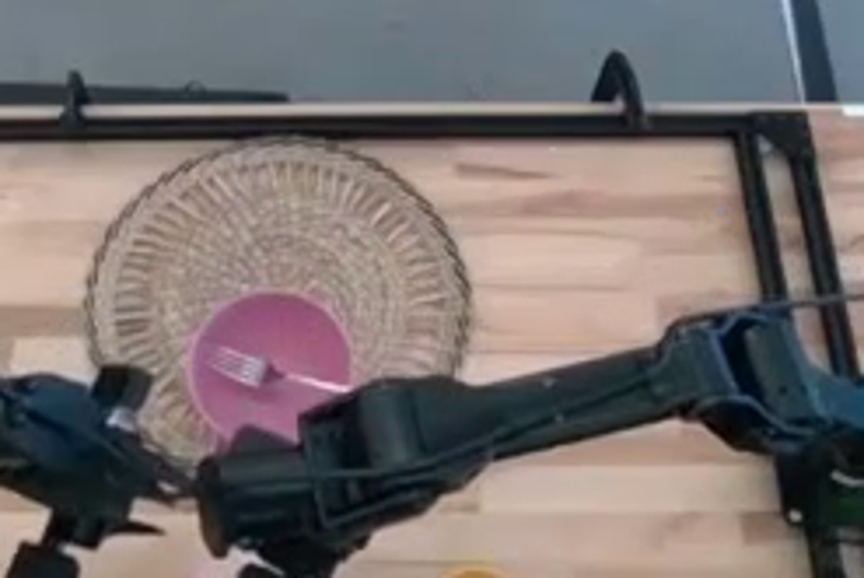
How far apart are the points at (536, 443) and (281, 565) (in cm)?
23.4
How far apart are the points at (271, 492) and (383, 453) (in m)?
0.076
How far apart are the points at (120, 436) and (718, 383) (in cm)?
40.7
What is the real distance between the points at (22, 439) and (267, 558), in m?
0.195
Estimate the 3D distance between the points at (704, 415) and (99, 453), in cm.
38.3
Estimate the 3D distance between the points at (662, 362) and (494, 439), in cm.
11.1
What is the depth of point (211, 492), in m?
0.692
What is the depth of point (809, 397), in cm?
69.7
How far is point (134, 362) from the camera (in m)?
0.806
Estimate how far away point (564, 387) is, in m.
0.660
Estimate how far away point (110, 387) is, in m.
0.794
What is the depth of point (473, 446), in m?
0.647
